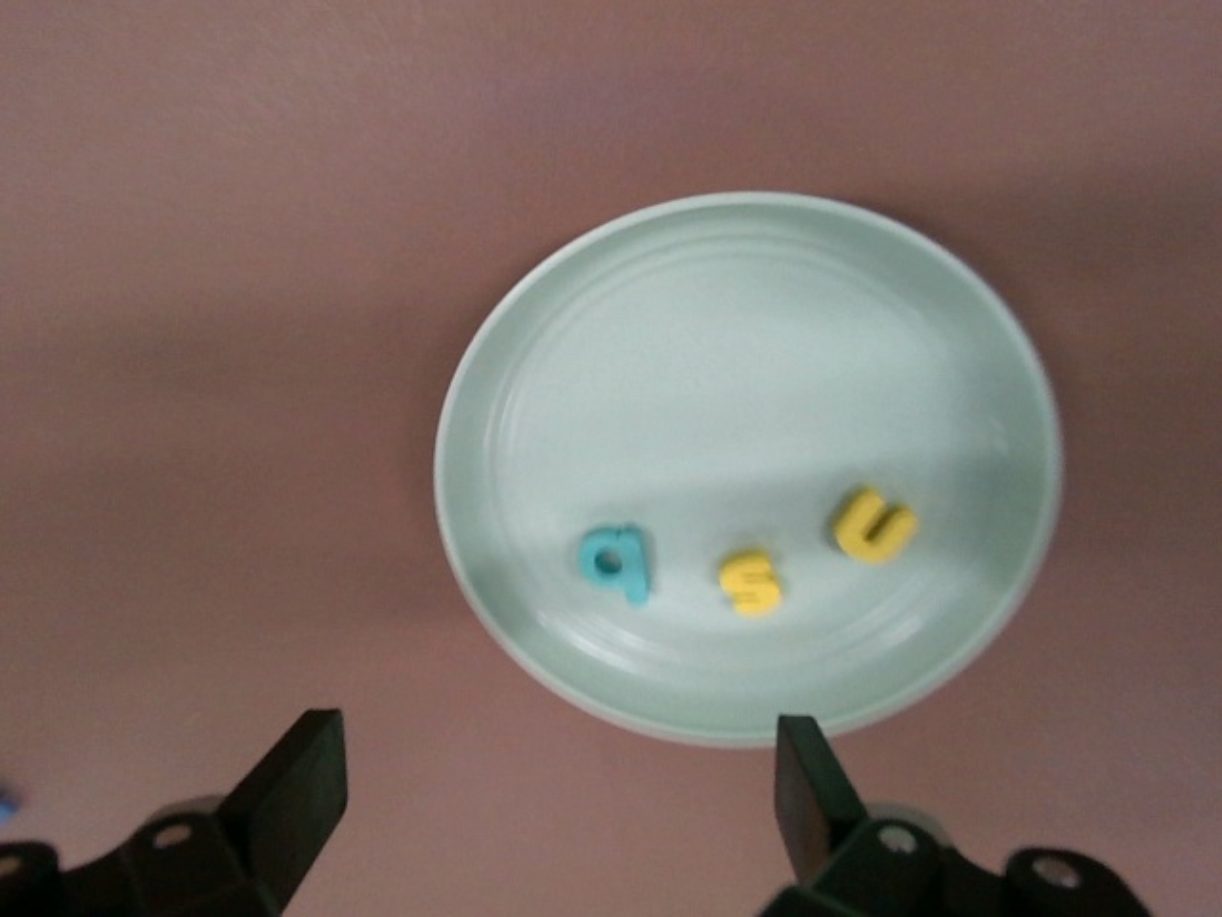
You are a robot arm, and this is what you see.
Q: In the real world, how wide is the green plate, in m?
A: 0.199
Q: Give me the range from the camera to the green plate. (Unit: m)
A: 0.239
